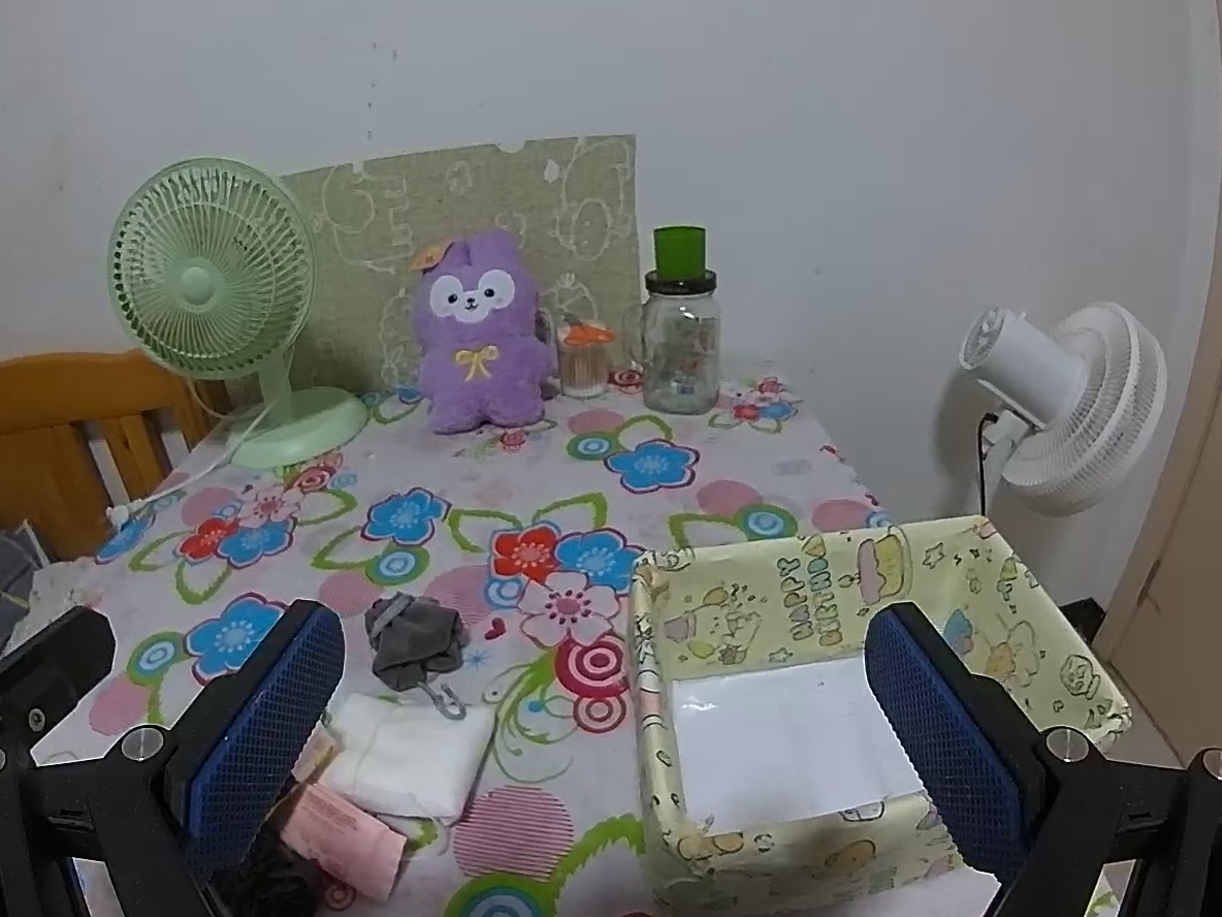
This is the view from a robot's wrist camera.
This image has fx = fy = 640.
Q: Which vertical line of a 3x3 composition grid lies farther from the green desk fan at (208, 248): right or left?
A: Right
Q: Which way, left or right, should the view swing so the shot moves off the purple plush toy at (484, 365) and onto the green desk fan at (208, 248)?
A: Left
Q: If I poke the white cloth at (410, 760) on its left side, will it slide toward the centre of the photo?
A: Yes
